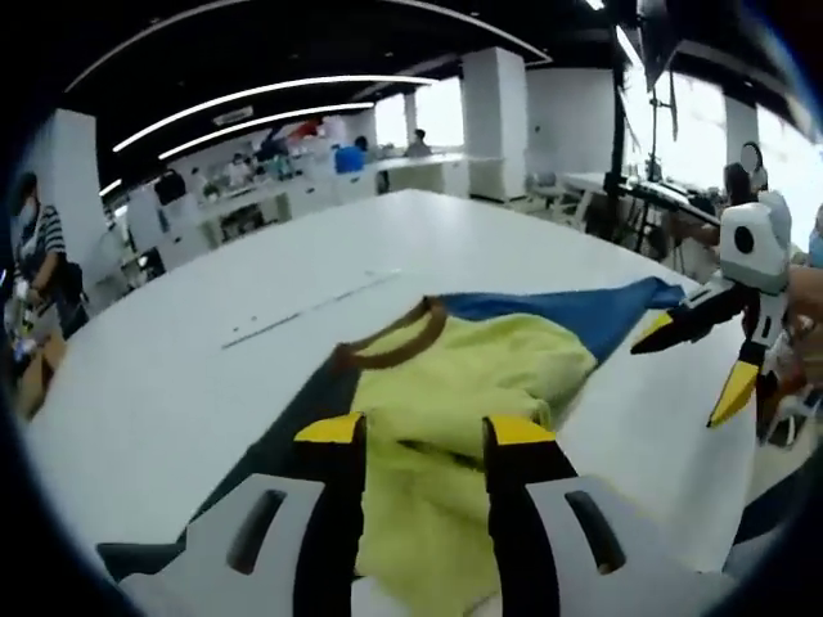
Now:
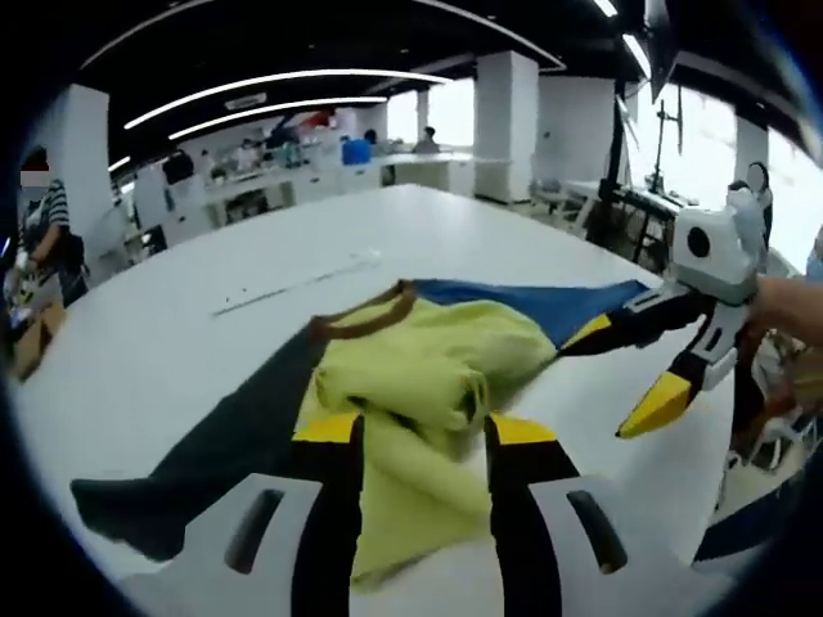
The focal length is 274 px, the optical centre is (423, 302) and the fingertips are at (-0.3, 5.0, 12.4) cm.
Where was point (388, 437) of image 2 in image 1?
[452, 478]
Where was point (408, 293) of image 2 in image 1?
[437, 311]
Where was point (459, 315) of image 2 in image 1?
[495, 331]
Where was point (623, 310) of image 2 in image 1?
[680, 307]
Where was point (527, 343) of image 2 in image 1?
[574, 358]
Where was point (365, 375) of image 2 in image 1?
[412, 413]
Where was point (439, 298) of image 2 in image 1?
[469, 314]
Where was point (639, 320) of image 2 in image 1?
[694, 316]
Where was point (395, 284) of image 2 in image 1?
[420, 302]
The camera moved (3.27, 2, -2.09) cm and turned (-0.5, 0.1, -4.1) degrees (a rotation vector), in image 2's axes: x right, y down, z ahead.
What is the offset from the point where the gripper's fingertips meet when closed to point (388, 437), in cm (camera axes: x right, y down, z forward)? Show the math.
Match in image 1: (452, 478)
Lens distortion: too large to triangulate
Estimated depth ≈ 16.6 cm
Right of the camera ≈ -2.3 cm
Down from the camera ≈ 9.0 cm
From the fingertips = (right, down, depth) - fingertips = (-2.3, 9.0, 16.6) - (-0.3, 5.0, 12.4) = (-2.0, 4.0, 4.2) cm
If I closed now, would that point be between the fingertips? no
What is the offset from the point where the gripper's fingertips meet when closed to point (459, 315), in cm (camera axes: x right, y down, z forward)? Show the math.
Match in image 1: (495, 331)
Lens distortion: small
With the camera's turn undone = (495, 331) rotated by (0.5, -0.1, 4.1) degrees = (492, 334)
Shift in x = 492 - 459 = 33 px
Pixels from centre = 492 - 423 = 69 px
Depth = (focal length · move right - pixels from centre · move ahead) / shift = (274 · 3.27 - 69 · (-2.09)) / 33 = (895.98 - (-144.21)) / 33 = 1040.19 / 33 = 31.5 cm
Right of the camera ≈ 4.3 cm
Down from the camera ≈ 1.5 cm
From the fingertips = (right, down, depth) - fingertips = (4.3, 1.5, 31.5) - (-0.3, 5.0, 12.4) = (4.6, -3.5, 19.1) cm
If I closed now, would that point be between the fingertips? no
